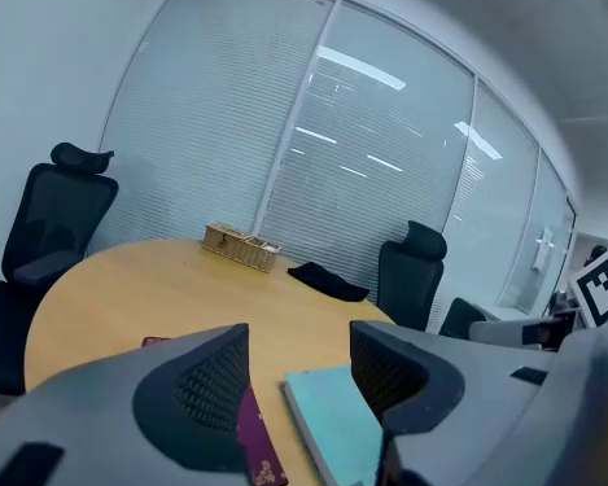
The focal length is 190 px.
Relative to the camera, pixel (323, 316) sits at a depth of 56.2 cm.
Measured in 3D, the distance from pixel (186, 189) to pixel (409, 301) is 128.7 cm.
The z-distance from the camera to pixel (201, 91) is 73.6 cm.
Compared with pixel (409, 301), pixel (442, 315) is farther from the lens by 27.2 cm.
In camera coordinates, pixel (361, 106) has a depth of 85.2 cm.
The straight-line distance between pixel (361, 106) and pixel (201, 91) is 81.2 cm.
The distance from the camera to pixel (354, 235) is 102.0 cm.
